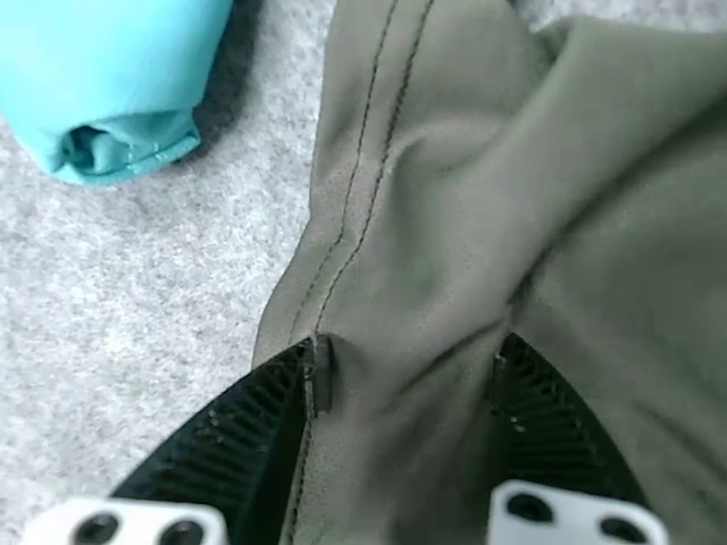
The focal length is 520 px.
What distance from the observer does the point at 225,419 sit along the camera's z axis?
9.8 centimetres

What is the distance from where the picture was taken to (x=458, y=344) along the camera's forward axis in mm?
130

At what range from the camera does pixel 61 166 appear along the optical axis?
0.13 m

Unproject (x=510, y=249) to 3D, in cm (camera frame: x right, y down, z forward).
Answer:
(3.9, -0.4, 12.4)

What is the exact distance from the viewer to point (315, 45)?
136 mm

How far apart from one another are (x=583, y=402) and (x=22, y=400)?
160mm

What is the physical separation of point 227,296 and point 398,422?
6.0cm

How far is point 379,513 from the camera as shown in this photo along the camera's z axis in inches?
5.20

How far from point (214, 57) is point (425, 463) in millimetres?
121

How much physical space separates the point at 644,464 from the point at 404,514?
0.06 metres

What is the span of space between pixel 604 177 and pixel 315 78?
0.252 feet

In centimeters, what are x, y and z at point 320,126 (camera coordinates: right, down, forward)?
(-0.7, -3.5, 13.0)

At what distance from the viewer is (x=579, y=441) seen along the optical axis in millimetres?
92

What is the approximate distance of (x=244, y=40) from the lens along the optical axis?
138mm

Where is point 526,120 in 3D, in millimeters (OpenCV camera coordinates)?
(42, -35, 123)

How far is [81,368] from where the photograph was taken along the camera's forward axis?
15.8 cm

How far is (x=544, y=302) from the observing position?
0.13 m

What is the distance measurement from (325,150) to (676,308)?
96 mm
